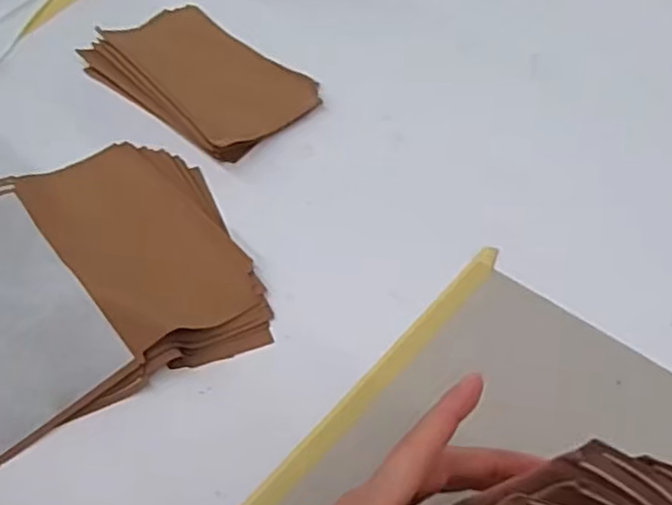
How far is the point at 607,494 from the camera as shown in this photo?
243mm

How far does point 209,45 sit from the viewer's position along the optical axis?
0.647 metres

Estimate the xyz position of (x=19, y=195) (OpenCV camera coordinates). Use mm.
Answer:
(-242, -45, 498)

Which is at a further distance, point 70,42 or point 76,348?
point 70,42

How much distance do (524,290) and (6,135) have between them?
1.465 ft

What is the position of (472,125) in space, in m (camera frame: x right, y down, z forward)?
(0.106, -0.102, 0.602)

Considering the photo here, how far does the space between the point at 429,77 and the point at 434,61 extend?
2.3cm

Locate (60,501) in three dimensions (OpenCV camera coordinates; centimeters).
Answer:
(-16.9, 15.4, 39.2)

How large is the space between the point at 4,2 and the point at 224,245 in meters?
0.413

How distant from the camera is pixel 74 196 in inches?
19.93

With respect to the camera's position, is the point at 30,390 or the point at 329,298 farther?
the point at 329,298

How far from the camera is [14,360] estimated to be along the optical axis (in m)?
0.416

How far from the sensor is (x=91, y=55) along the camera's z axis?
62.9 cm

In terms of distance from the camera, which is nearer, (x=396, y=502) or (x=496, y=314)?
(x=396, y=502)

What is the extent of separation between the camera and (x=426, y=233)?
0.542 m

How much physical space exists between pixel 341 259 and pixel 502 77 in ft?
0.766

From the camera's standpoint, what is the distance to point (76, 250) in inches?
18.36

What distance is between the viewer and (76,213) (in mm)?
493

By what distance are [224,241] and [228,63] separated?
20.2 cm

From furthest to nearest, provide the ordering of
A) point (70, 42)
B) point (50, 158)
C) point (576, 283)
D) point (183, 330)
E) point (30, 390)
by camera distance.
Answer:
point (70, 42) → point (50, 158) → point (576, 283) → point (183, 330) → point (30, 390)

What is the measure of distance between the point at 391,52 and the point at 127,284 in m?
0.340

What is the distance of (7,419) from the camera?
40.7cm

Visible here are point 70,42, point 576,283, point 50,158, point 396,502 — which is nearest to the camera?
point 396,502
